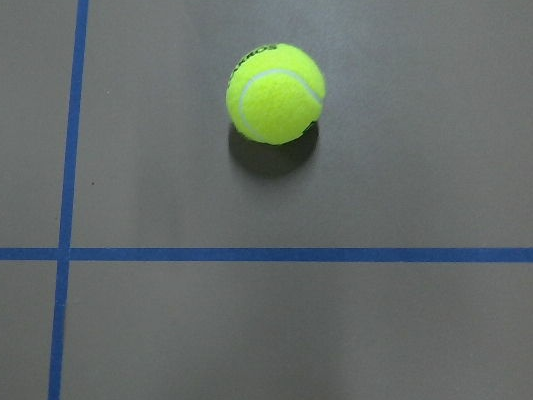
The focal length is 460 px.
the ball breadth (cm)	6
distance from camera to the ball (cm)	29
